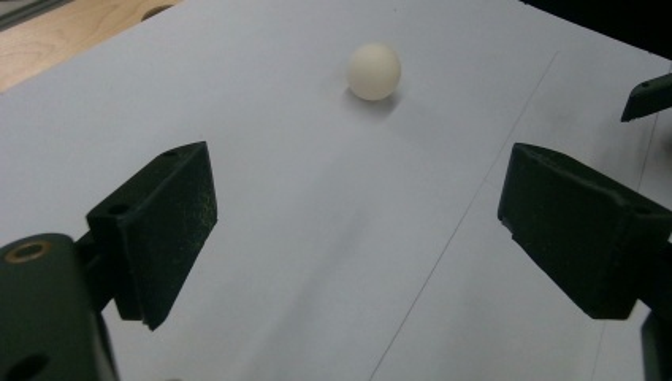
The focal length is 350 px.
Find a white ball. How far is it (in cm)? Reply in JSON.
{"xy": [374, 67], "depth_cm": 23.3}
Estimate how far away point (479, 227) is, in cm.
21.4
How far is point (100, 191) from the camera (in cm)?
20.0
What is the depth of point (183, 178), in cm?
8.2
